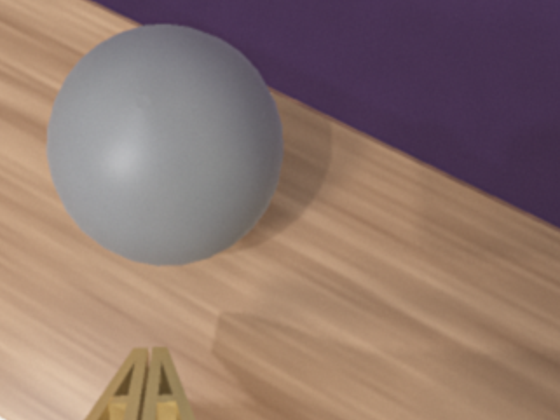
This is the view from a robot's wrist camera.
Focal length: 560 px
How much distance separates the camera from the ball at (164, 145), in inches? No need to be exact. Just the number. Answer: 4
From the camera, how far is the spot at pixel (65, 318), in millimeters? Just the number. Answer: 154
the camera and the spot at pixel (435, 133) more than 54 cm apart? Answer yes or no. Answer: Yes.
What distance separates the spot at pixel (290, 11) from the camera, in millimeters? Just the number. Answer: 591
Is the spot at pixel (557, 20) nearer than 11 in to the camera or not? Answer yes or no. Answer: No.
